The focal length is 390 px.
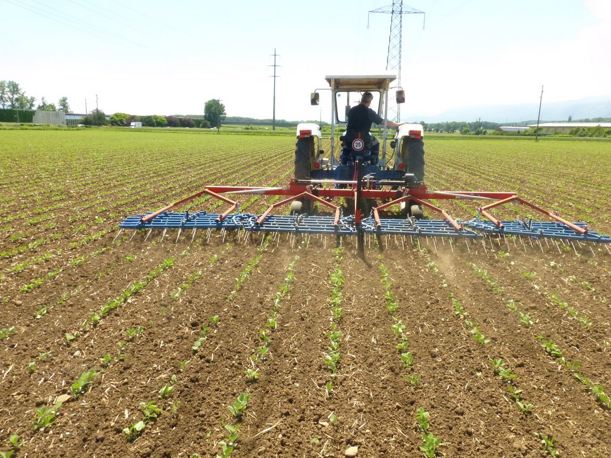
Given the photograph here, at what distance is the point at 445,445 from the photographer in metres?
2.22

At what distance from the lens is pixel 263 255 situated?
5018 mm

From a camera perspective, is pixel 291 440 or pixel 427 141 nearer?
pixel 291 440

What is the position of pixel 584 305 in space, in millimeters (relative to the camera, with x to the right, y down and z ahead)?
(2687, 737, 3735)

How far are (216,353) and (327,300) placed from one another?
1250 millimetres

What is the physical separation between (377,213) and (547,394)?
3028 mm

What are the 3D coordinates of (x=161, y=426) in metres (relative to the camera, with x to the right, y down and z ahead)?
(-0.85, 1.18, 2.34)

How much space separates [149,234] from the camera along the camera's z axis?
5371 mm

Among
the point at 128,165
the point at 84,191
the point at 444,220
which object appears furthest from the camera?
the point at 128,165

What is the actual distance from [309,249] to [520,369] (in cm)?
288

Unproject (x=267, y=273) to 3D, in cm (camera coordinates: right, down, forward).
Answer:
(-43, 51, 451)

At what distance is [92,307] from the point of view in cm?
372

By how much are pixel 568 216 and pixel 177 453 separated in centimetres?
805

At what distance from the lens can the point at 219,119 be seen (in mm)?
79837

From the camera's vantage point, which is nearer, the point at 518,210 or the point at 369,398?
the point at 369,398

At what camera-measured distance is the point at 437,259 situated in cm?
488

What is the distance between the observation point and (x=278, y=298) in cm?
390

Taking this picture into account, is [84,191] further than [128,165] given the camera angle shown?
No

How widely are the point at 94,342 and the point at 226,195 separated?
6385mm

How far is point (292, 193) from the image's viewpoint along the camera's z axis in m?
6.06

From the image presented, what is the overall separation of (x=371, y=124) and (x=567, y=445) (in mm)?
5534

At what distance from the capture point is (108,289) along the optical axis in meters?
4.09

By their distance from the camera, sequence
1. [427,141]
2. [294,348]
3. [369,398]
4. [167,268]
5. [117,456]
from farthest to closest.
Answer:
[427,141]
[167,268]
[294,348]
[369,398]
[117,456]
